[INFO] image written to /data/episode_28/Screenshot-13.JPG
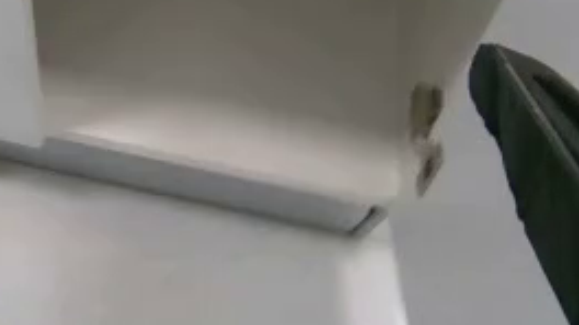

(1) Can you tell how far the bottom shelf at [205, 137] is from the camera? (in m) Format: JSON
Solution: {"answer_m": 0.761}
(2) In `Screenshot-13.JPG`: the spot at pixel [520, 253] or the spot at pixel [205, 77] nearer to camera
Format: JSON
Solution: {"answer": "spot at pixel [520, 253]"}
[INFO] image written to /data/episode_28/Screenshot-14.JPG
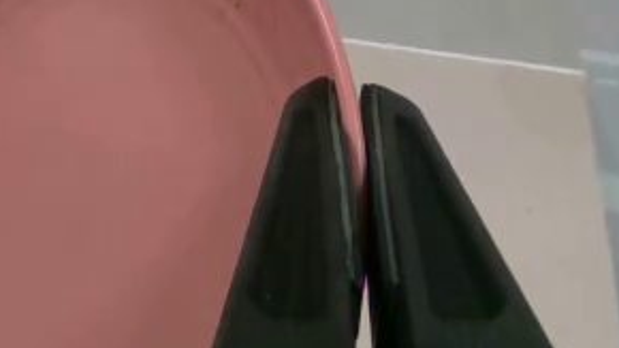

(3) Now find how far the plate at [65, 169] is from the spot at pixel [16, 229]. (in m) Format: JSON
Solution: {"answer_m": 0.023}
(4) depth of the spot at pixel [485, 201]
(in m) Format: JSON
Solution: {"answer_m": 0.616}
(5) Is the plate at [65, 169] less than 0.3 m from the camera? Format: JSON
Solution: {"answer": true}
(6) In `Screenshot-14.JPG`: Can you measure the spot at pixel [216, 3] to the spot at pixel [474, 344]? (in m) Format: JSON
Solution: {"answer_m": 0.105}
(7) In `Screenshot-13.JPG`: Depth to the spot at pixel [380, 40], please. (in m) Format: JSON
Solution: {"answer_m": 0.871}
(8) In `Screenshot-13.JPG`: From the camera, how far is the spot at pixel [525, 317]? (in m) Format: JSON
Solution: {"answer_m": 0.524}
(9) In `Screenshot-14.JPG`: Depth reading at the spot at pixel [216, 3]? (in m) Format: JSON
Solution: {"answer_m": 0.158}
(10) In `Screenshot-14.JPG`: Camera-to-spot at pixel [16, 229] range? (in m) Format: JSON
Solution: {"answer_m": 0.187}
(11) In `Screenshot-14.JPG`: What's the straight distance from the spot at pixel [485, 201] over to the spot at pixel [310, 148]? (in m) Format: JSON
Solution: {"answer_m": 0.531}
